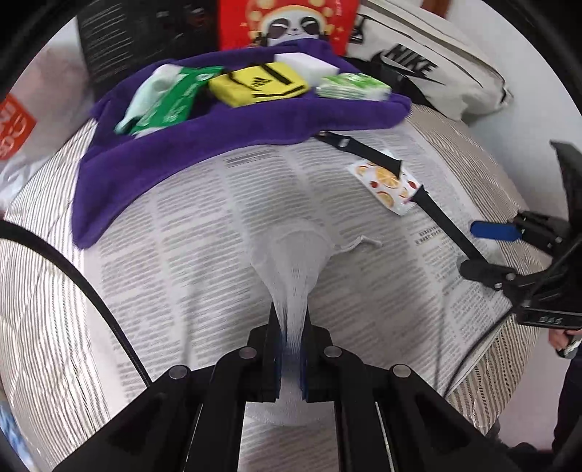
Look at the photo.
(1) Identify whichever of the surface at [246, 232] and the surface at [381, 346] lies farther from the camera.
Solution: surface at [246, 232]
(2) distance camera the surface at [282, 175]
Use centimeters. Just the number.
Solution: 16.7
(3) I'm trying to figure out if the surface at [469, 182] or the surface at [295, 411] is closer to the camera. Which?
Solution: surface at [295, 411]
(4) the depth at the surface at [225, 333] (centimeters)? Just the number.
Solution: 11.8
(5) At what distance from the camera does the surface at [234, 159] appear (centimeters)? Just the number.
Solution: 16.9
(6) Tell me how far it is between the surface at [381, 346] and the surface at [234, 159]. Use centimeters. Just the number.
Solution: 17.6
